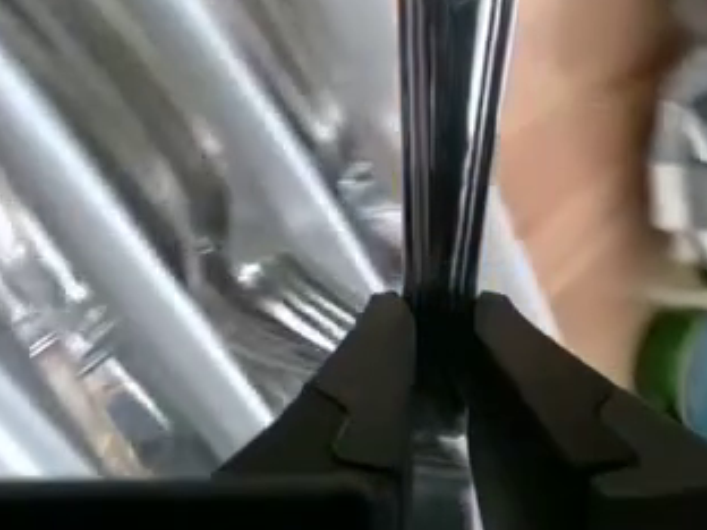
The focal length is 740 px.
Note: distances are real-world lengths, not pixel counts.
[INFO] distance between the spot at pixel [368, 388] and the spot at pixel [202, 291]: 6.8 inches
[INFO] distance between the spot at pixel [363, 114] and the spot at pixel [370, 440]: 8.7 inches
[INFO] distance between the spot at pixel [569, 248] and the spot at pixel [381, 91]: 7.5 inches
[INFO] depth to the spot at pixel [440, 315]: 4.0 inches
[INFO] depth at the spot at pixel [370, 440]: 2.6 inches
